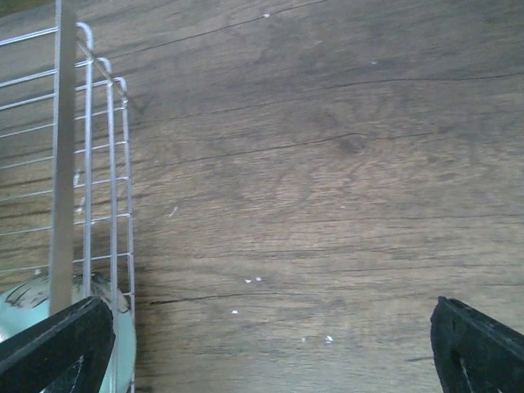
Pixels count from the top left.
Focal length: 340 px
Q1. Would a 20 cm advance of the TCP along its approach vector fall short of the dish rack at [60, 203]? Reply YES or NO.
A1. NO

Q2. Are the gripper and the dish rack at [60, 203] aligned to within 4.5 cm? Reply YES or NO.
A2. NO

